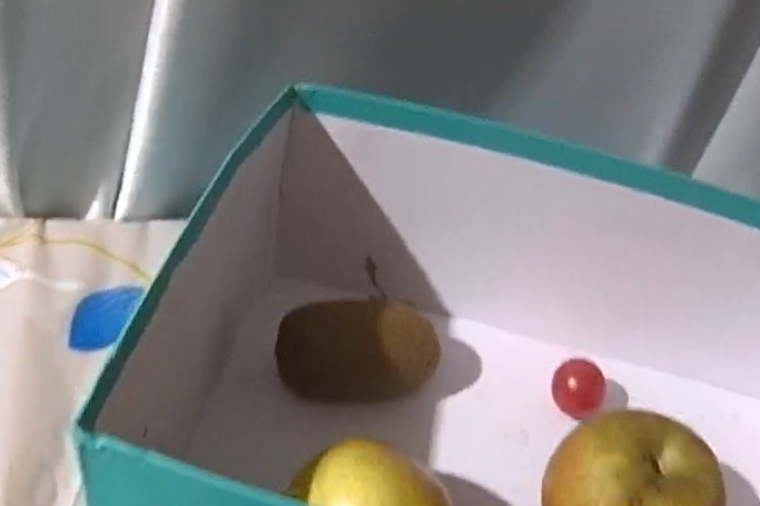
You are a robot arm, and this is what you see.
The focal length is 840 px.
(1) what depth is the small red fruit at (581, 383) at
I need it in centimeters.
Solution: I'd estimate 36 centimeters.
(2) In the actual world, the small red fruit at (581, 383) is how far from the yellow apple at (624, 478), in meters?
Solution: Roughly 0.09 meters.
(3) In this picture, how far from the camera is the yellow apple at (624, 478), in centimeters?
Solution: The yellow apple at (624, 478) sits about 28 centimeters away.
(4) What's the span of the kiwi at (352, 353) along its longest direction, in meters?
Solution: 0.07 meters end to end.
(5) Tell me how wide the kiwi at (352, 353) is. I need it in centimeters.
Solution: 4 centimeters
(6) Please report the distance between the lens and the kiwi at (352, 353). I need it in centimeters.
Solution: I'd say 34 centimeters.
